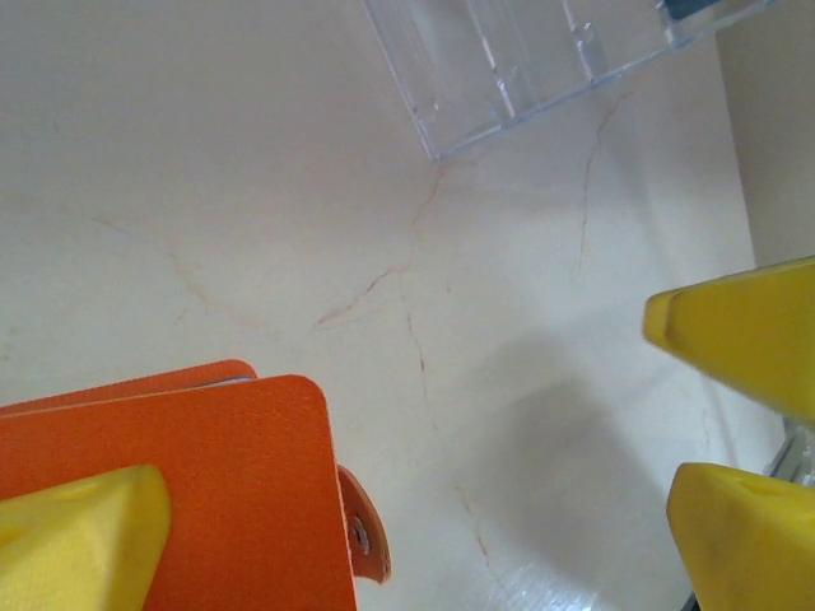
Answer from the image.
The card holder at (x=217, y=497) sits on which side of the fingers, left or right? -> Compared with the jaws, the card holder at (x=217, y=497) is off to the left.
